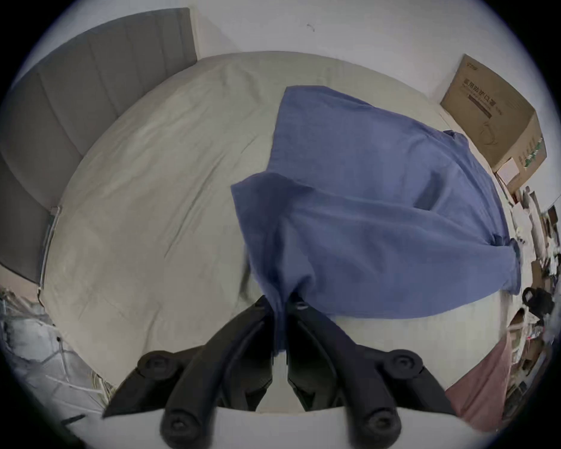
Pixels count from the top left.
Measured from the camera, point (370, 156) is 179 millimetres away.
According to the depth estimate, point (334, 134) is 193 millimetres from the camera.
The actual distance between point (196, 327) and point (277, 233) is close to 97 millimetres.
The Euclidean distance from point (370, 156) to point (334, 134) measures 54 millimetres.
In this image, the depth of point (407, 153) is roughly 187 millimetres.
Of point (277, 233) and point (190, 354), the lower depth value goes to point (190, 354).
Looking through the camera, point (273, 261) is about 122 millimetres away.
